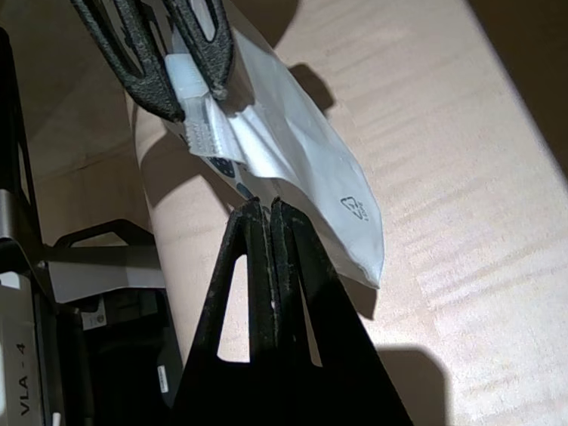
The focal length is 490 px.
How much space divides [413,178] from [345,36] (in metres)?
0.095

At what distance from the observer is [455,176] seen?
25.5cm

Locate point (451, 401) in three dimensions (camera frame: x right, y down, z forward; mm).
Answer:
(74, 84, 223)

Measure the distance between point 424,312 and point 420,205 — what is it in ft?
0.174

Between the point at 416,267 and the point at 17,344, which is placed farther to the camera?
the point at 17,344

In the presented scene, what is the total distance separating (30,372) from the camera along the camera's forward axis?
396mm

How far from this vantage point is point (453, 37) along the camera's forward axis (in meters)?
0.279

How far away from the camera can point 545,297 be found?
23.2 centimetres

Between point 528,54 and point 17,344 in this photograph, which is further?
point 17,344

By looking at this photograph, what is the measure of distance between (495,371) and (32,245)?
0.414 meters

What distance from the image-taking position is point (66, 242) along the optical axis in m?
0.857

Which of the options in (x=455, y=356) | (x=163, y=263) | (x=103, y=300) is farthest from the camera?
(x=103, y=300)

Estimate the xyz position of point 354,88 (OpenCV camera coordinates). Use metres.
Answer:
(0.038, -0.068, 0.278)

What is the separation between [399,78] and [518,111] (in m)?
0.061

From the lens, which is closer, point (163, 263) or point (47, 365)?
point (163, 263)

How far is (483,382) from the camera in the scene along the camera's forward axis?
22.4 centimetres

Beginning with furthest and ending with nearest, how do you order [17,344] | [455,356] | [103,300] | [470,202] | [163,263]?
[103,300], [17,344], [163,263], [470,202], [455,356]

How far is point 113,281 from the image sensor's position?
794 millimetres

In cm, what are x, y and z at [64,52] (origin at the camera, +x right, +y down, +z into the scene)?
(-60.5, -44.3, 129.5)

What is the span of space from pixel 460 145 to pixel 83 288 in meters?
0.708

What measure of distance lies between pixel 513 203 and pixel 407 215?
49 mm

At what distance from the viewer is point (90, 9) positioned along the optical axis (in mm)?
97

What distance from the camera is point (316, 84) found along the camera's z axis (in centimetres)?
28.2
